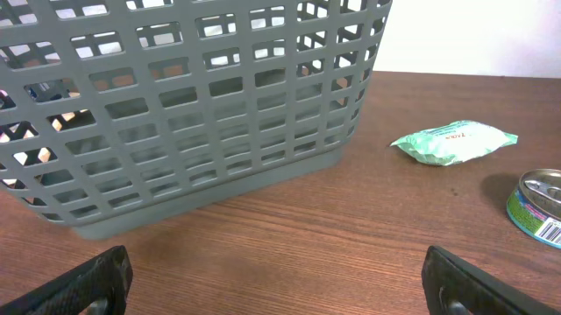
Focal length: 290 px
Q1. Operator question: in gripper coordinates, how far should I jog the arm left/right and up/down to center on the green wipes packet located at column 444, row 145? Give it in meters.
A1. 0.188 to the right, 0.051 down

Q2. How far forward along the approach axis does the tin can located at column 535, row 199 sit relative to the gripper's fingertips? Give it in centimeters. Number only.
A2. 15.2

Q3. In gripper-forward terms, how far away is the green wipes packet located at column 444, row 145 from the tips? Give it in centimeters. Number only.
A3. 22.7

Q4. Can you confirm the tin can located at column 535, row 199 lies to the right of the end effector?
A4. yes

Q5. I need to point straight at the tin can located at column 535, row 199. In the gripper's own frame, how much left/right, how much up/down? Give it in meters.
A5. 0.239 to the right, 0.075 down

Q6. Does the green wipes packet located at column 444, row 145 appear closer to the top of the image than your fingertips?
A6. yes

